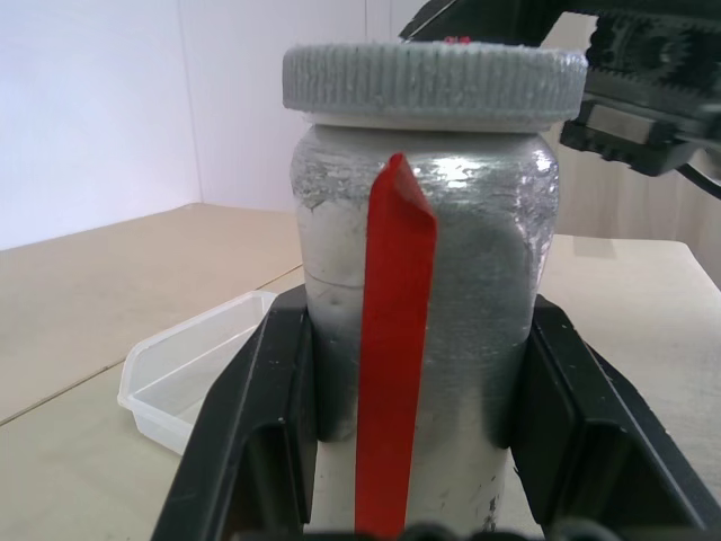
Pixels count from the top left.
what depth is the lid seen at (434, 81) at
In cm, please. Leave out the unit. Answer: 5.7
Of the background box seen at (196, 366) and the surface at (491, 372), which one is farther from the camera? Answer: background box seen at (196, 366)
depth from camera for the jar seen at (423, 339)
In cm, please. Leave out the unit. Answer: 6.5
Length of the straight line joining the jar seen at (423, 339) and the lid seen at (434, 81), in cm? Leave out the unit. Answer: 3.5
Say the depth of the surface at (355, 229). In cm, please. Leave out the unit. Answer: 6.3
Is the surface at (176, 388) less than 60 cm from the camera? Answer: yes
